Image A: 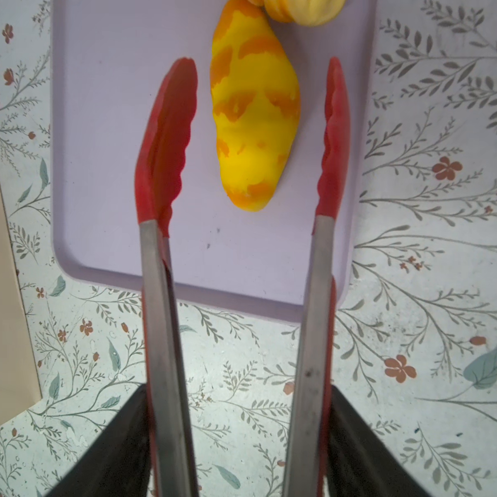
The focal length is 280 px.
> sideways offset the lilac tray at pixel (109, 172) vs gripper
11.4 cm left
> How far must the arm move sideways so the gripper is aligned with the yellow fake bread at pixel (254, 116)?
1.2 cm right
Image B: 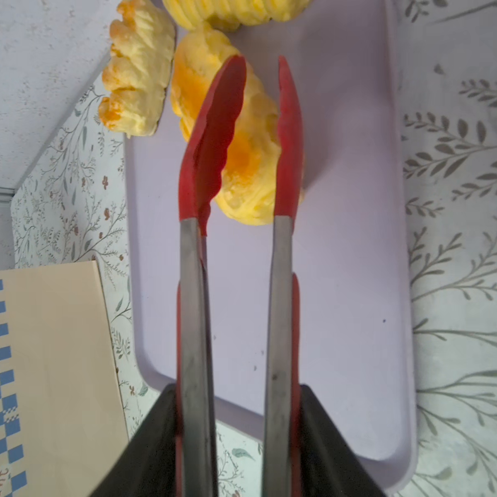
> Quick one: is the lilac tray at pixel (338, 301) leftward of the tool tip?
No
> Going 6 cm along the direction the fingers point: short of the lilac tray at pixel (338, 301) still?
Yes
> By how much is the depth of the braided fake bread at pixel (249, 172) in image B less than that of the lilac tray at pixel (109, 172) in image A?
9.0 cm
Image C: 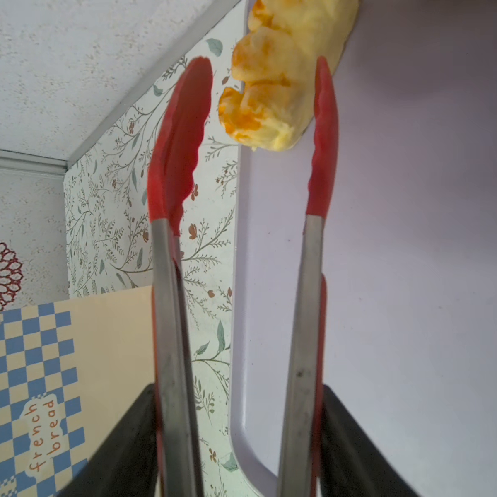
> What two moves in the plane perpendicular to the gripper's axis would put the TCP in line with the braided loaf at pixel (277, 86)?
2.5 cm right, 9.1 cm up
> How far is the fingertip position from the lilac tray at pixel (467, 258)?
12.5 cm
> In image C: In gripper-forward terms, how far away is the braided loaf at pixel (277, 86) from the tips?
12.3 cm
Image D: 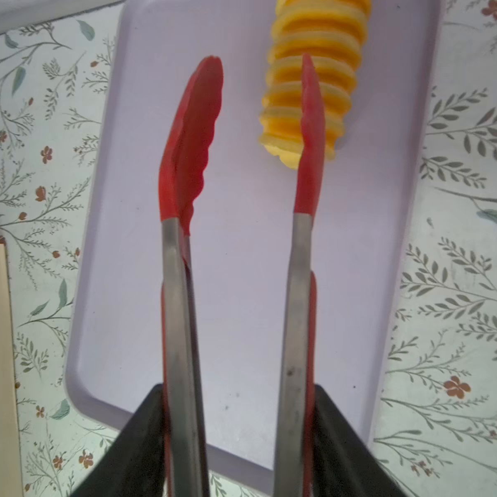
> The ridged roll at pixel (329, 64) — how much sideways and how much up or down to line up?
6.1 cm right, 10.2 cm up
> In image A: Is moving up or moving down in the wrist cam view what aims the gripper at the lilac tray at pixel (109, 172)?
Up
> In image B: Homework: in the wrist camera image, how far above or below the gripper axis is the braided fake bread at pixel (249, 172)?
4.8 cm up
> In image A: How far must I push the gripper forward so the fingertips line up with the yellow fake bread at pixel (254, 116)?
12.2 cm
